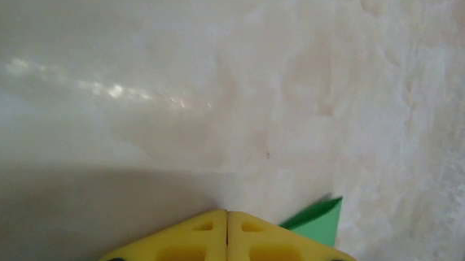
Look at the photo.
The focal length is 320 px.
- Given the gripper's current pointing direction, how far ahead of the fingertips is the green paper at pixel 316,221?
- It's 2.9 centimeters.
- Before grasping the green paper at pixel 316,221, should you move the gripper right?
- Yes.
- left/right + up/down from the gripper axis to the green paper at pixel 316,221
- The gripper should go 3.6 centimeters to the right and 2.7 centimeters down.
